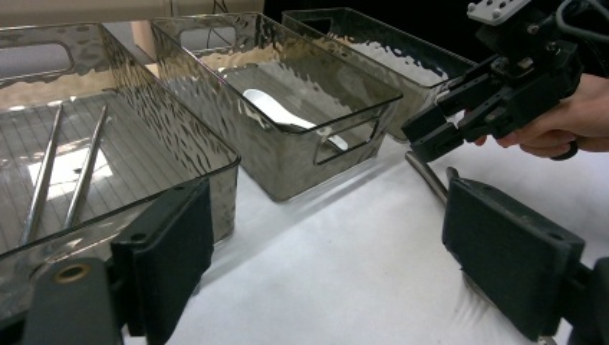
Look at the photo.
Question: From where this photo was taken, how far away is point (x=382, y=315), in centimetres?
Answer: Close to 21.7 cm.

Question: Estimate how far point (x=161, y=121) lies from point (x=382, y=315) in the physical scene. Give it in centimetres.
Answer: Approximately 24.7 cm.

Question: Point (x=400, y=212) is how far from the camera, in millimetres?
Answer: It's roughly 298 mm from the lens.

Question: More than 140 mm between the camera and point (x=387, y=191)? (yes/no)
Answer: yes

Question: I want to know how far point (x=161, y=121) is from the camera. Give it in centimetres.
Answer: Around 28.5 cm.

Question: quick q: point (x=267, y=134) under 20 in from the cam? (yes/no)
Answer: yes

